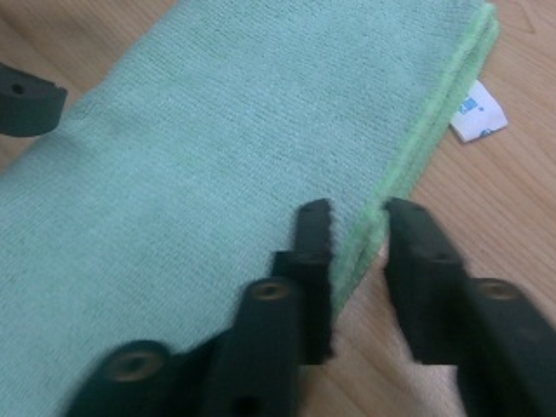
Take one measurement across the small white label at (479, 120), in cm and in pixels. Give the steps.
Real span ≈ 1.7 cm
Edge pixels: (463, 100), (489, 133)
Apparent span = √((489 − 463)² + (133 − 100)²) = 42 px
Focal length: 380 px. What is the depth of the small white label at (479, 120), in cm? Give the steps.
Distance from the camera = focal length × real span / apparent span = 380 × 1.7 / 42 = 15.4 cm
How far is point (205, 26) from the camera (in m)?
0.151
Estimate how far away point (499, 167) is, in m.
0.140
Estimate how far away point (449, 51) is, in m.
0.137
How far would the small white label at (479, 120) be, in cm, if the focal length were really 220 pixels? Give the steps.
Distance from the camera = focal length × real span / apparent span = 220 × 1.7 / 42 = 8.9 cm
